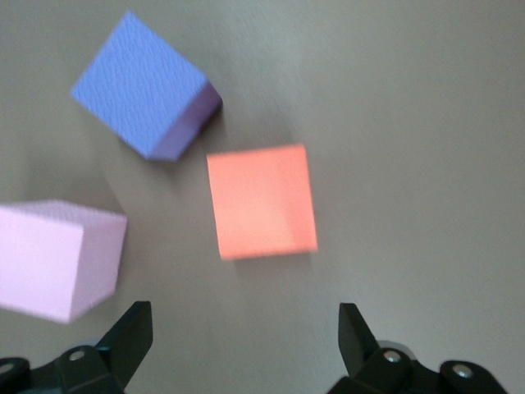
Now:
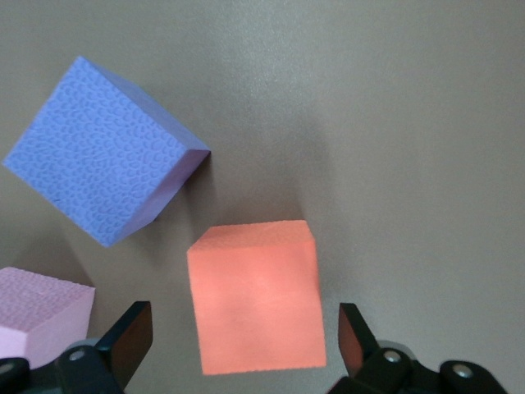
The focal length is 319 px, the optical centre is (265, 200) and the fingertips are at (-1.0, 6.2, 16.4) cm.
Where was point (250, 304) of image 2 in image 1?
[257, 198]
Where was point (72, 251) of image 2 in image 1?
[109, 186]
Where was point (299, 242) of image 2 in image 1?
[294, 148]
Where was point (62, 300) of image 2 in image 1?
[103, 219]
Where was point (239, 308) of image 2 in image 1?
[248, 201]
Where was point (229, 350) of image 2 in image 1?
[240, 236]
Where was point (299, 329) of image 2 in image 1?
[295, 218]
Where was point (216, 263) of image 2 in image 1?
[230, 167]
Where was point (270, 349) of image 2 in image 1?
[273, 236]
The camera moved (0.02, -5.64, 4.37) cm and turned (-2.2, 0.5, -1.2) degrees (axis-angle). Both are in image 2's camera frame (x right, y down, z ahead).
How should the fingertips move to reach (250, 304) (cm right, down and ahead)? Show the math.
Match in image 1: (257, 198)
Lens distortion: small
With the camera's turn undone = (257, 198) rotated by (2.2, -0.5, 1.2) degrees = (254, 186)
Parallax in y = 186 - 304 = -118 px
Pixels from centre = 186 - 200 = -14 px
Depth = (focal length * move down - pixels from centre * move ahead) / parallax = (319 * (-5.64) - (-14) * 4.37) / (-118) = (-1799.16 - (-61.18)) / (-118) = -1737.98 / (-118) = 14.7 cm
Right of the camera = (x - centre x) * depth / focal length = (250 - 265) * 14.7 / 319 = -0.7 cm
Down from the camera = (y - centre y) * depth / focal length = (304 - 200) * 14.7 / 319 = 4.8 cm
Offset = (right, down, depth) - fingertips = (-0.7, 4.8, 14.7) - (-1.0, 6.2, 16.4) = (0.3, -1.4, -1.7) cm
Between the fingers? maybe
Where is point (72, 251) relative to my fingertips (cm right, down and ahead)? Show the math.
Match in image 1: (109, 186)
Lens distortion: small
With the camera's turn undone = (109, 186) rotated by (2.2, -0.5, 1.2) degrees = (106, 170)
Parallax in y = 170 - 251 = -81 px
Pixels from centre = 170 - 200 = -30 px
Depth = (focal length * move down - pixels from centre * move ahead) / parallax = (319 * (-5.64) - (-30) * 4.37) / (-81) = (-1799.16 - (-131.1)) / (-81) = -1668.06 / (-81) = 20.6 cm
Right of the camera = (x - centre x) * depth / focal length = (72 - 265) * 20.6 / 319 = -12.5 cm
Down from the camera = (y - centre y) * depth / focal length = (251 - 200) * 20.6 / 319 = 3.3 cm
Offset = (right, down, depth) - fingertips = (-12.5, 3.3, 20.6) - (-1.0, 6.2, 16.4) = (-11.5, -2.9, 4.2) cm
Between the fingers? no
